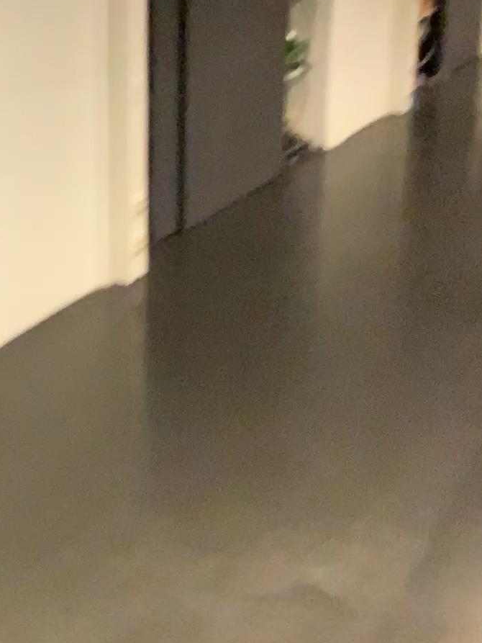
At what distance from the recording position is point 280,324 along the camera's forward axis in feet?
12.9

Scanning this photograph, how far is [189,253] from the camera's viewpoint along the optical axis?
454 centimetres

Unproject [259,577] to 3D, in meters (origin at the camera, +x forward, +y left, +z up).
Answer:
(2.59, -0.04, -0.56)

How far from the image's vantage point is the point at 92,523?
2.75 meters

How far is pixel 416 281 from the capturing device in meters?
4.36

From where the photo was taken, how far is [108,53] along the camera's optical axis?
3.92 metres

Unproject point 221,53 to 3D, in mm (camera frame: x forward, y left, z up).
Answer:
(4804, 78, 1125)

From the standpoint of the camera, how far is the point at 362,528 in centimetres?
281

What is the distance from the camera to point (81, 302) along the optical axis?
4.08m

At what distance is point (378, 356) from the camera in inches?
146

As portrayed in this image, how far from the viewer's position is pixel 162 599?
8.15 feet
